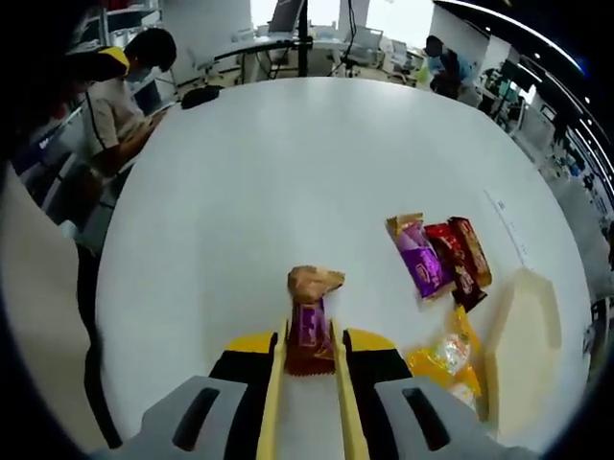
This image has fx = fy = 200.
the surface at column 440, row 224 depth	18.6cm.
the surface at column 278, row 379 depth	6.2cm.
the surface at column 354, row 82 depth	41.5cm.
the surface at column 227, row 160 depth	23.1cm.
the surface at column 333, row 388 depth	11.9cm.
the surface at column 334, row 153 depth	24.1cm.
